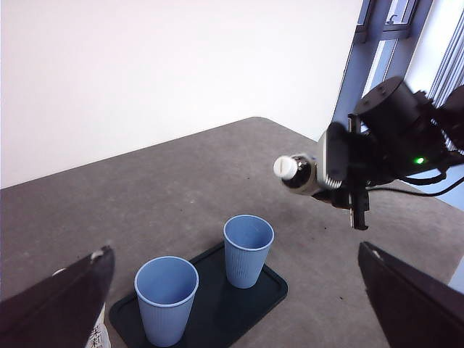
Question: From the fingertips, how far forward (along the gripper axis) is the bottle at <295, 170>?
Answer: approx. 29.4 centimeters

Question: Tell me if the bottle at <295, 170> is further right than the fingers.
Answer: yes

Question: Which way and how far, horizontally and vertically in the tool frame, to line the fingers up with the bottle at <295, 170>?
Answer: 7.4 centimeters to the right, then 7.2 centimeters down

